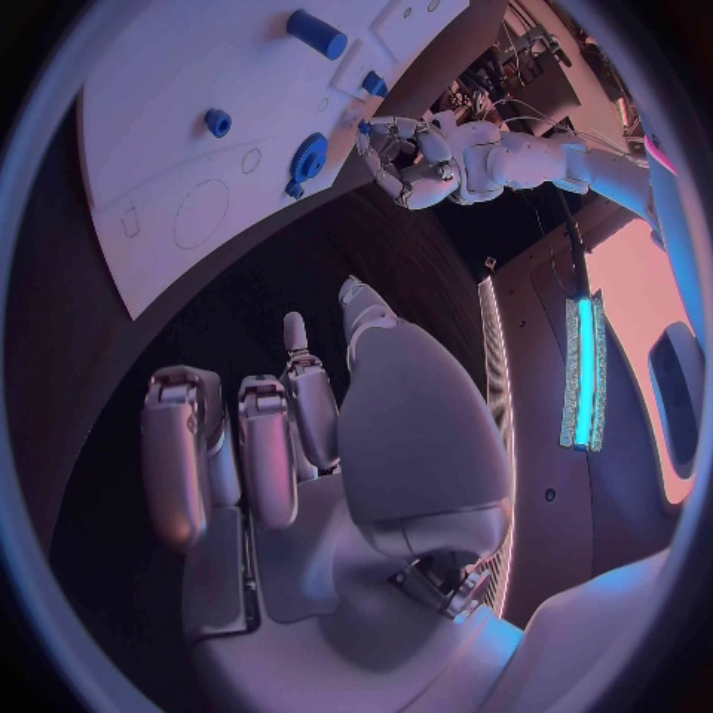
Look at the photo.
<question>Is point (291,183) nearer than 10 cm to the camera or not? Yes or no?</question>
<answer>No.</answer>
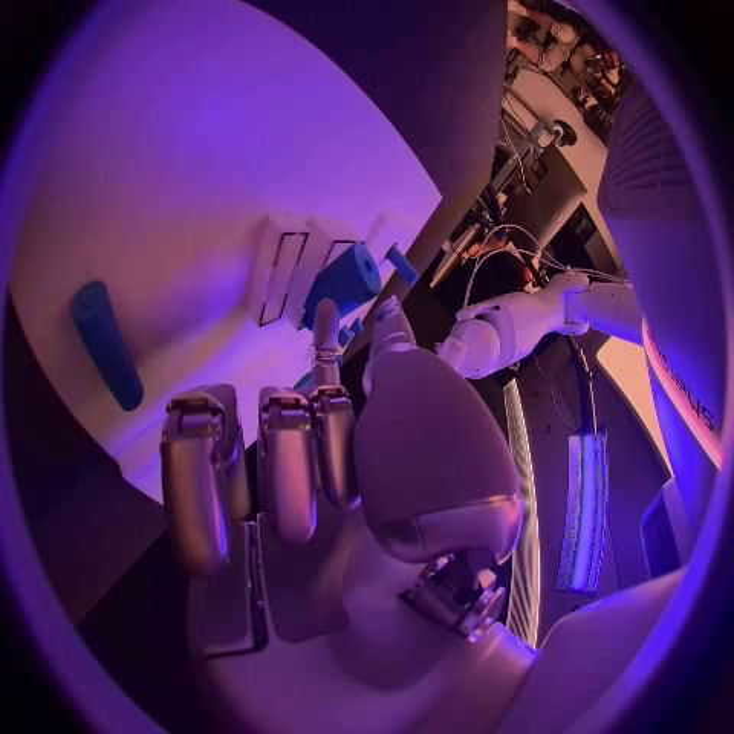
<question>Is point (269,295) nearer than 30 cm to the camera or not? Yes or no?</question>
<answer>Yes.</answer>
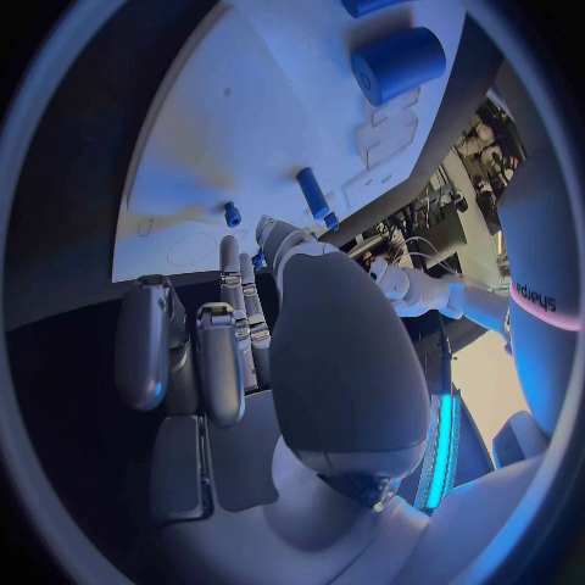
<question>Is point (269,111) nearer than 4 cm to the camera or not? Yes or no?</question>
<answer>No.</answer>
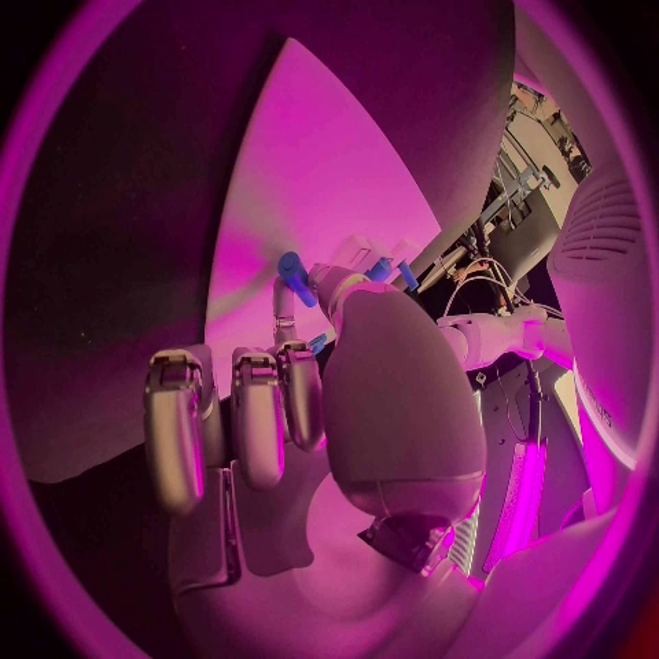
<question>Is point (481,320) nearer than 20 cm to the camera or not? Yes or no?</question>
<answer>No.</answer>
